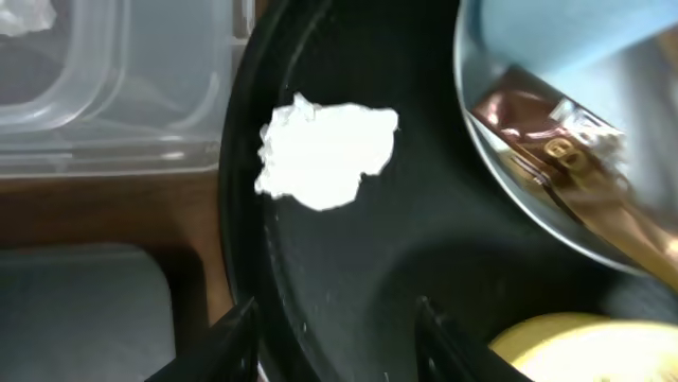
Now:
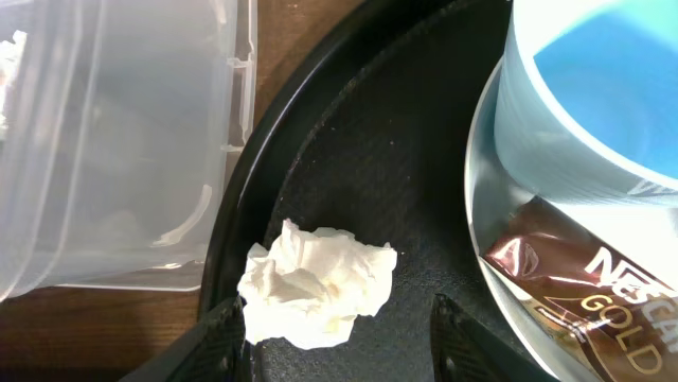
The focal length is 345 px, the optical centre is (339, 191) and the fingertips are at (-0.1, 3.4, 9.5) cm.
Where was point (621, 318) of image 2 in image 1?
[576, 159]
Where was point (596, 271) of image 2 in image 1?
[560, 119]
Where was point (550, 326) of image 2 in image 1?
[520, 174]
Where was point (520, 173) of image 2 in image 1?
[505, 38]
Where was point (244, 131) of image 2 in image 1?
[248, 20]
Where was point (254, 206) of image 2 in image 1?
[260, 94]
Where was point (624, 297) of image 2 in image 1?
[581, 140]
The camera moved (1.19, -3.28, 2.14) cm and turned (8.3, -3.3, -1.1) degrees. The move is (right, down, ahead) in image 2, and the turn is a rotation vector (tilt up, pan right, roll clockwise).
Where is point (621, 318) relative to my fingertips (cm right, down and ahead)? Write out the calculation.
In image 1: (576, 159)
Lens distortion: small
Corrected for the turn = (576, 159) rotated by (-8.3, 3.3, 1.1) degrees = (606, 214)
Disparity in y = 214 - 318 = -104 px
Pixels from centre = 214 - 191 = 23 px
Depth = (focal length * move down - pixels from centre * move ahead) / disparity = (345 * (-3.28) - 23 * 2.14) / (-104) = (-1131.6 - 49.22) / (-104) = -1180.82 / (-104) = 11.4 cm
Right of the camera ~ 9.5 cm
Down from the camera ~ 4.2 cm
From the fingertips = (right, down, depth) - fingertips = (9.5, 4.2, 11.4) - (-0.1, 3.4, 9.5) = (9.6, 0.8, 1.9) cm
Would closing now pinch that exact spot? no
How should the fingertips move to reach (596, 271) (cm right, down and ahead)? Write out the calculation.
In image 1: (560, 119)
Lens distortion: small
Corrected for the turn = (560, 119) rotated by (-8.3, 3.3, 1.1) degrees = (585, 173)
Disparity in y = 173 - 271 = -98 px
Pixels from centre = 173 - 191 = -18 px
Depth = (focal length * move down - pixels from centre * move ahead) / disparity = (345 * (-3.28) - (-18) * 2.14) / (-98) = (-1131.6 - (-38.52)) / (-98) = -1093.08 / (-98) = 11.2 cm
Right of the camera = (x - centre x) * depth / focal length = (596 - 339) * 11.2 / 345 = 8.3 cm
Down from the camera = (y - centre y) * depth / focal length = (271 - 191) * 11.2 / 345 = 2.6 cm
From the fingertips = (right, down, depth) - fingertips = (8.3, 2.6, 11.2) - (-0.1, 3.4, 9.5) = (8.4, -0.8, 1.7) cm
Would closing now pinch that exact spot? no
